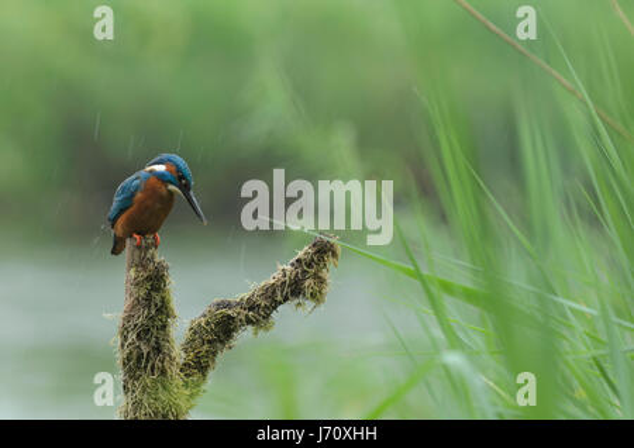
Depth estimate for the spot at x=203, y=331, please. Roughly is fine.
105 centimeters.
Depth estimate for the kingfisher, please. Roughly is fine.
105 centimeters.
Depth estimate for the spot at x=283, y=275, please. Roughly is fine.
100 centimeters.
Depth estimate for the spot at x=147, y=309, please. Roughly is fine.
98 centimeters.
Depth estimate for the spot at x=209, y=338, please. Roughly is fine.
105 centimeters.
Q: distance between the kingfisher near x=150, y=199 and the spot at x=209, y=338? Roughly is fine.
14 centimeters.
